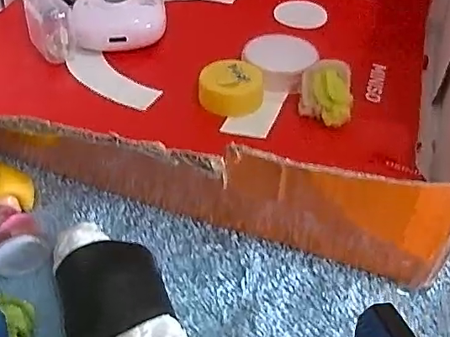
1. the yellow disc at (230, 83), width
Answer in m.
I'd say 0.029 metres.
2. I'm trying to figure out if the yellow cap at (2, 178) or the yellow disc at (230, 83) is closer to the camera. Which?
I'd say the yellow cap.
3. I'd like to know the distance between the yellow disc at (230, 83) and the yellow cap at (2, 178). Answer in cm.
approx 10.6 centimetres
